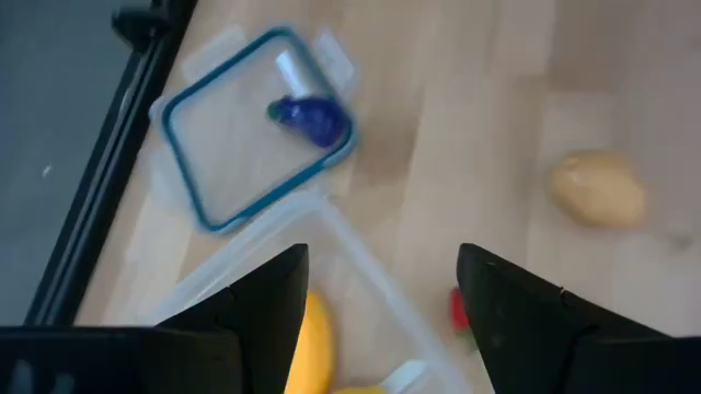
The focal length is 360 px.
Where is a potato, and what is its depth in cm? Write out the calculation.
Location: (597, 189)
Edge pixels: (598, 150), (598, 226)
Size in pixels = 226 - 150 = 76 px
Real size: about 4.9 cm
Distance = focal length * real size / size in pixels = 360 * 4.9 / 76 = 23.2 cm
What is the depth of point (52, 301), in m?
0.33
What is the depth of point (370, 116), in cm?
30.8
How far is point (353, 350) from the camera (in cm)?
25.8
